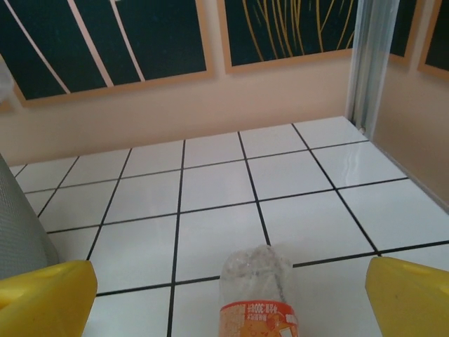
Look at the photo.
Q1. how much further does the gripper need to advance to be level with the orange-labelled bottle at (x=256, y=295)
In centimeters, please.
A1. About 6.3cm

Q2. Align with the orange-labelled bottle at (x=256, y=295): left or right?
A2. Right

